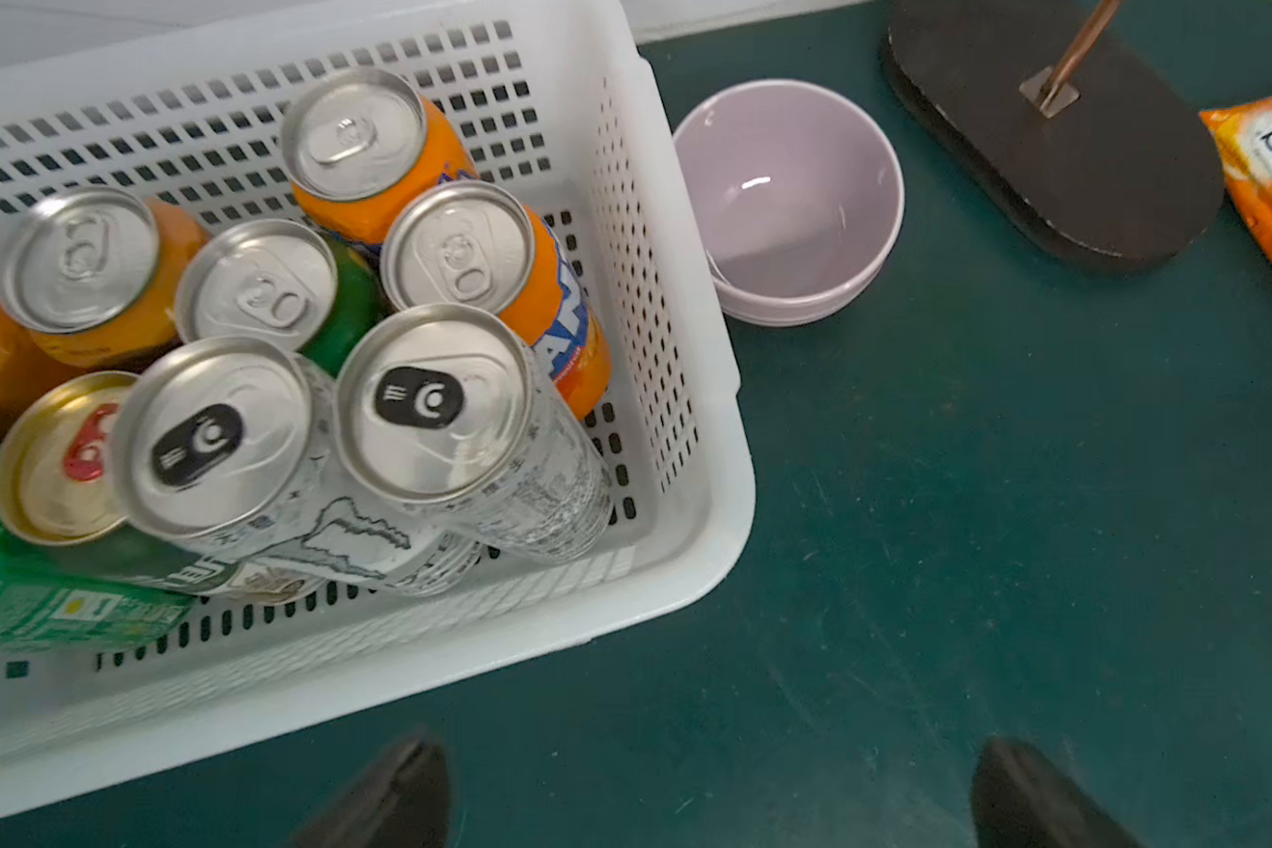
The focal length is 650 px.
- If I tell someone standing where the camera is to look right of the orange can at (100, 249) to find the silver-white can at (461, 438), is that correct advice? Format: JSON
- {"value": "yes"}
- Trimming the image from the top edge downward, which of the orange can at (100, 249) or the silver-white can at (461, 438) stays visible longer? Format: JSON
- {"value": "the silver-white can"}
